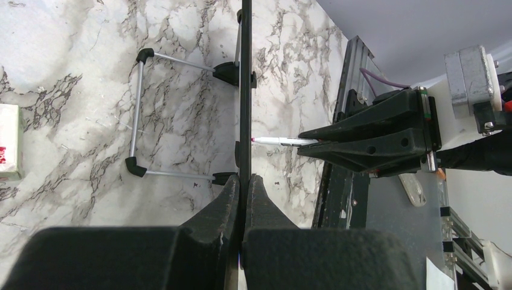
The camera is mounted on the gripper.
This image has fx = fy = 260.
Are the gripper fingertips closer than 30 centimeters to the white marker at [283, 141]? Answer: yes
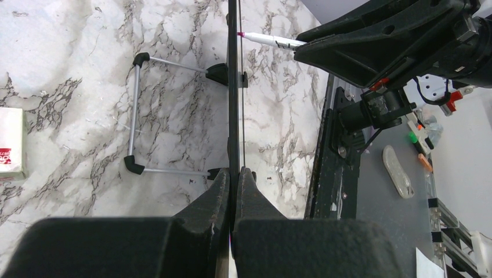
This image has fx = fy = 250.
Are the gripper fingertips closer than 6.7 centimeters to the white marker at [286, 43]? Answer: no
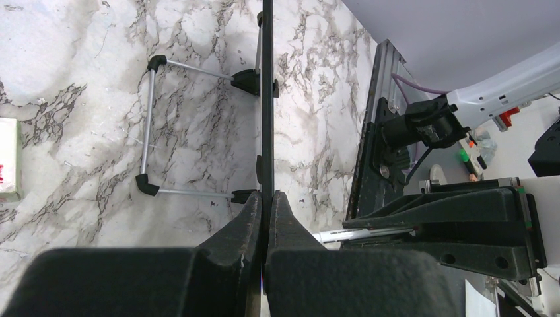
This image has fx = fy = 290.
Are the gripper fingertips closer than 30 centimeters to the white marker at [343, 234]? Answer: yes
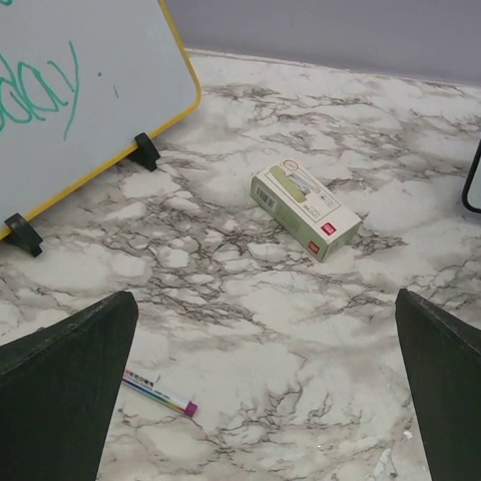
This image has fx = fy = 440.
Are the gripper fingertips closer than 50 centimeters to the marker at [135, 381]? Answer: yes
